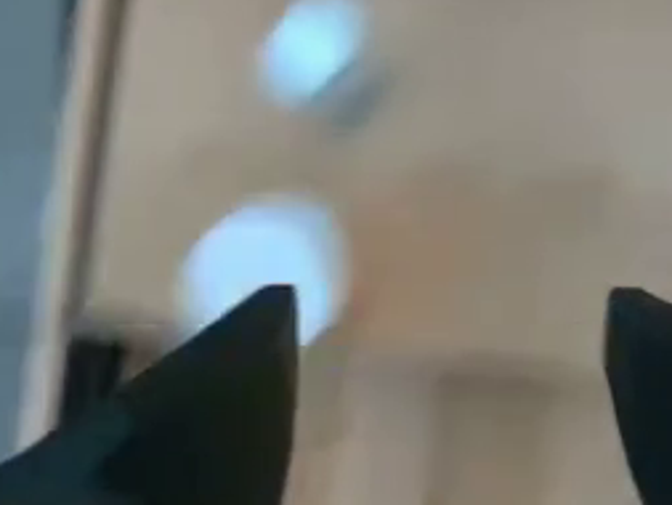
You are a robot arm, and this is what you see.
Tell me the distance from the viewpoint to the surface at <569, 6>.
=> 30.2 cm.
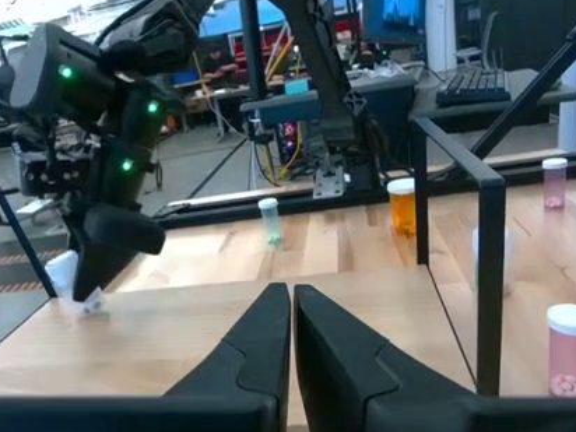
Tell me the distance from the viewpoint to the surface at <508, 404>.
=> 3.6 cm.
